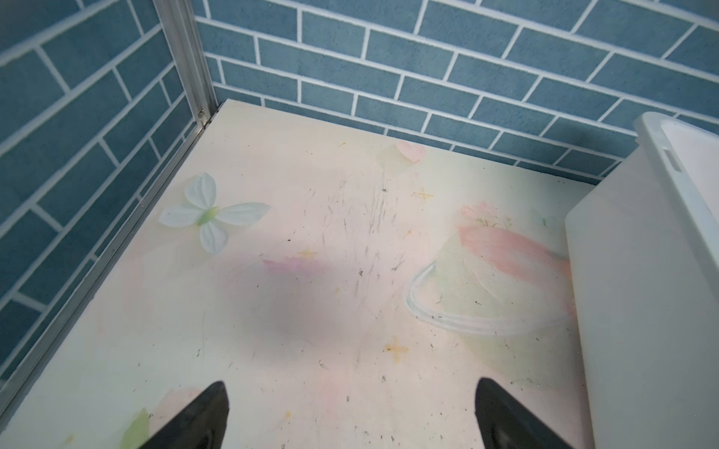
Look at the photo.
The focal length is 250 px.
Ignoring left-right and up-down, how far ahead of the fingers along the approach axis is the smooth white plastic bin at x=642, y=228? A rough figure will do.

16 cm

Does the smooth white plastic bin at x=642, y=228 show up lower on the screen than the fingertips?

no

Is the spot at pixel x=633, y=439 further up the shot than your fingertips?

no

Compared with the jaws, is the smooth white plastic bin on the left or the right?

right

